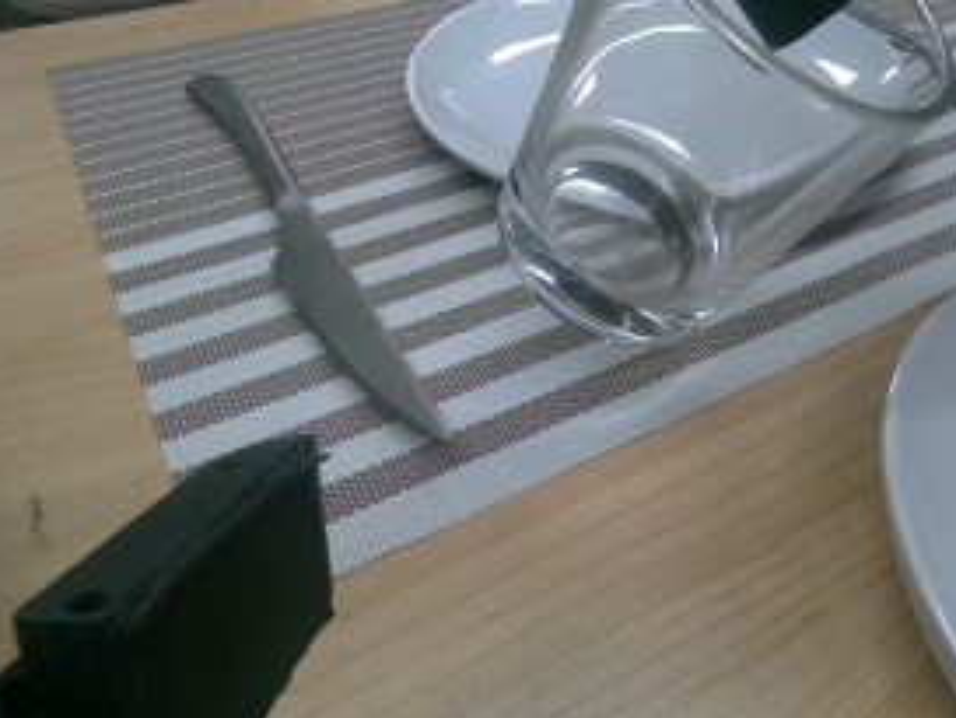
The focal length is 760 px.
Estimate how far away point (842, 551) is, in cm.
18.1
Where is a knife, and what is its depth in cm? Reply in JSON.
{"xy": [309, 271], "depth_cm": 23.3}
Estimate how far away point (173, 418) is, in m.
0.200
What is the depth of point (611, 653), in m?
0.163
